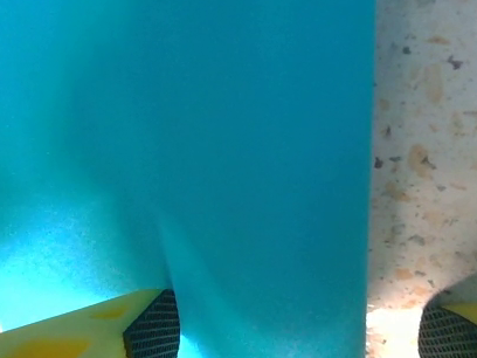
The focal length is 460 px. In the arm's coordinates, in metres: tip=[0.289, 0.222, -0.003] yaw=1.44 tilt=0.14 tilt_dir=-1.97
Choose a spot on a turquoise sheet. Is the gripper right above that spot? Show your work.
Turquoise sheet: at (152, 25)
Spot straight below the gripper: (310, 311)
Offset right in the picture ≈ -0.023 m
Offset up in the picture ≈ 0.058 m
Picture right, in the arm's axes = (cos(yaw), sin(yaw)) = (cos(1.44), sin(1.44)) = (0.130, 0.991)
Picture up, in the arm's axes = (-sin(yaw), cos(yaw)) = (-0.991, 0.130)
Move = offset right × picture right + offset up × picture up = -0.023 × (0.130, 0.991) + 0.058 × (-0.991, 0.130) = (-0.060, -0.015) m
Target = tip + move = (0.289, 0.222) + (-0.060, -0.015) = (0.229, 0.207) m
Length of the move = √((-0.060)² + (-0.015)²) = 0.062 m
Lined up (within 0.02 m)? 0.062 ≥ 0.02, so no
